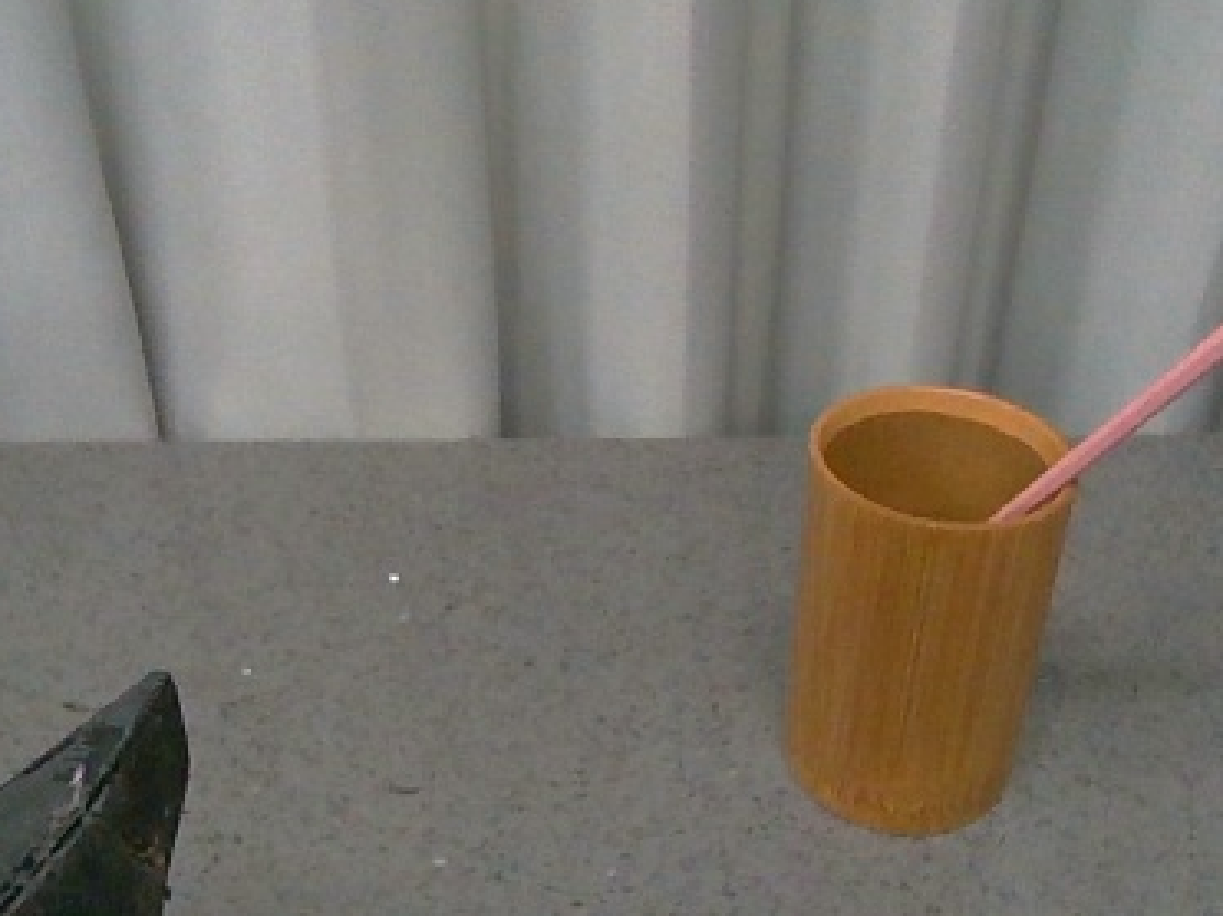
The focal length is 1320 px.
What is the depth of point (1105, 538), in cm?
58.2
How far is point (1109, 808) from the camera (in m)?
0.447
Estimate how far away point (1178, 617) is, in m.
0.534
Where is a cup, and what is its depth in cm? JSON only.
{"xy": [924, 604], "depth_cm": 38.6}
